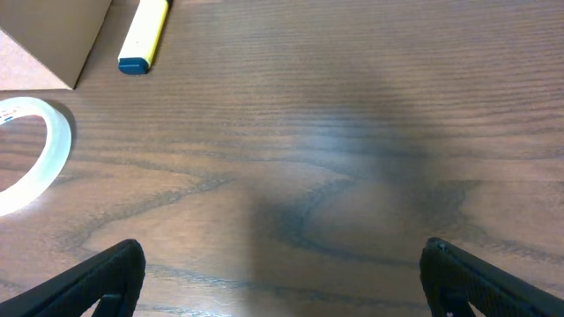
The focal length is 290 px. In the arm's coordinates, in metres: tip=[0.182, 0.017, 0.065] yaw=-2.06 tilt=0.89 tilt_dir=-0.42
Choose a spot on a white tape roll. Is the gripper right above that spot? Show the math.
White tape roll: at (18, 106)
Going straight down, the gripper lands at: (292, 277)
Gap right in the picture ~ -0.217 m
Gap up in the picture ~ 0.125 m
Picture right, in the arm's axes = (cos(yaw), sin(yaw)) = (cos(-2.06), sin(-2.06)) = (-0.470, -0.883)
Picture up, in the arm's axes = (-sin(yaw), cos(yaw)) = (0.883, -0.470)
Move = gap right * picture right + gap up * picture up = -0.217 * (-0.470, -0.883) + 0.125 * (0.883, -0.470) = (0.212, 0.133) m
Goal = tip + move = (0.182, 0.017) + (0.212, 0.133) = (0.394, 0.150) m
Length of the move = sqrt(0.212**2 + 0.133**2) = 0.250 m
Lined up (within 0.02 m)? 0.250 >= 0.02, so no
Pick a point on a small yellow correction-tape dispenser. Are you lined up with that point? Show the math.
Small yellow correction-tape dispenser: at (144, 34)
Going straight down, the gripper lands at: (292, 277)
Gap right in the picture ~ -0.123 m
Gap up in the picture ~ 0.191 m
Picture right, in the arm's axes = (cos(yaw), sin(yaw)) = (cos(-2.06), sin(-2.06)) = (-0.470, -0.883)
Picture up, in the arm's axes = (-sin(yaw), cos(yaw)) = (0.883, -0.470)
Move = gap right * picture right + gap up * picture up = -0.123 * (-0.470, -0.883) + 0.191 * (0.883, -0.470) = (0.226, 0.019) m
Goal = tip + move = (0.182, 0.017) + (0.226, 0.019) = (0.408, 0.036) m
Length of the move = sqrt(0.226**2 + 0.019**2) = 0.227 m
Lined up (within 0.02 m)? 0.227 >= 0.02, so no
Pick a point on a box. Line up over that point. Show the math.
Box: at (49, 27)
Going straight down, the gripper lands at: (292, 277)
Gap right in the picture ~ -0.183 m
Gap up in the picture ~ 0.176 m
Picture right, in the arm's axes = (cos(yaw), sin(yaw)) = (cos(-2.06), sin(-2.06)) = (-0.470, -0.883)
Picture up, in the arm's axes = (-sin(yaw), cos(yaw)) = (0.883, -0.470)
Move = gap right * picture right + gap up * picture up = -0.183 * (-0.470, -0.883) + 0.176 * (0.883, -0.470) = (0.241, 0.079) m
Goal = tip + move = (0.182, 0.017) + (0.241, 0.079) = (0.423, 0.096) m
Length of the move = sqrt(0.241**2 + 0.079**2) = 0.254 m
Lined up already (within 0.02 m)? 0.254 >= 0.02, so no
